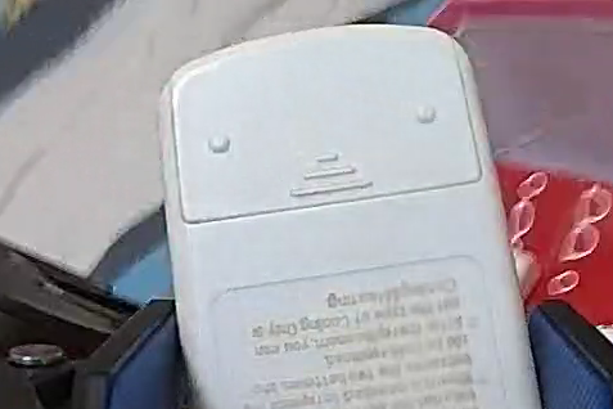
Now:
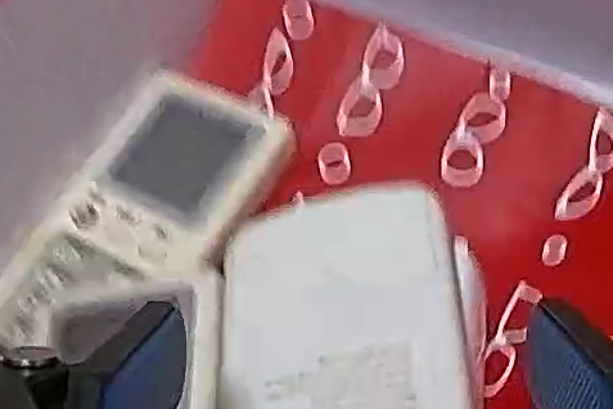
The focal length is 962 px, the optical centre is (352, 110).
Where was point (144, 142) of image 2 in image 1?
hidden
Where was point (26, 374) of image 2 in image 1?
on the gripper
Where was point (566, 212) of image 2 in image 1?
out of view
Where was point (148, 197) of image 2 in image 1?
hidden
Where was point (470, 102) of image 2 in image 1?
out of view
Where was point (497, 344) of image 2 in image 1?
out of view
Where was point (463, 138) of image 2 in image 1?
out of view
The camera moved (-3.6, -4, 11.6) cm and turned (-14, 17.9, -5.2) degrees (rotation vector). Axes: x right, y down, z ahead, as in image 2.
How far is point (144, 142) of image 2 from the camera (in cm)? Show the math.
In image 1: hidden, so can't triangulate
Estimated depth ≈ 29.1 cm
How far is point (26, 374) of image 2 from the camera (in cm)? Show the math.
In image 1: it moves with the camera, so can't triangulate
Estimated depth ≈ 9.4 cm
